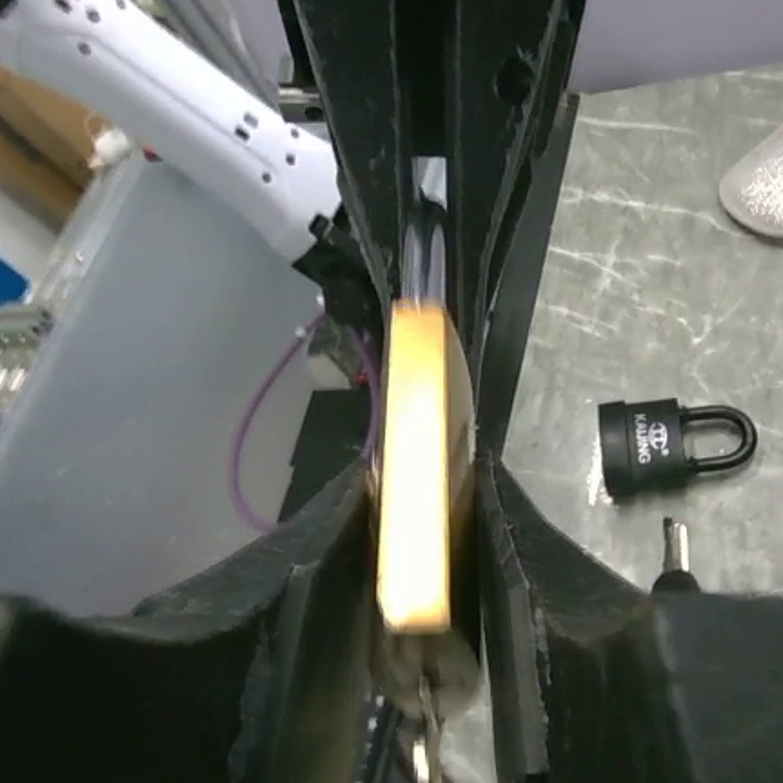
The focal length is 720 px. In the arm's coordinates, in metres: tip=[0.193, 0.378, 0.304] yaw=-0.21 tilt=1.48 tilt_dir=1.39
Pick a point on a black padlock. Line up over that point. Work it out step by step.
Black padlock: at (644, 435)
Where the gripper would land: (639, 711)
Offset right in the image ≈ 0.028 m
Offset up in the image ≈ 0.144 m
Image right, in the arm's axes = (cos(yaw), sin(yaw)) = (cos(-0.21), sin(-0.21)) = (0.978, -0.208)
Image up, in the arm's axes = (-sin(yaw), cos(yaw)) = (0.208, 0.978)
Move = offset right * image right + offset up * image up = 0.028 * (0.978, -0.208) + 0.144 * (0.208, 0.978) = (0.057, 0.135) m
Goal = tip + move = (0.193, 0.378) + (0.057, 0.135) = (0.250, 0.513) m
Length of the move = sqrt(0.057^2 + 0.135^2) = 0.147 m
Lined up before moving (within 0.02 m)? 0.147 >= 0.02, so no
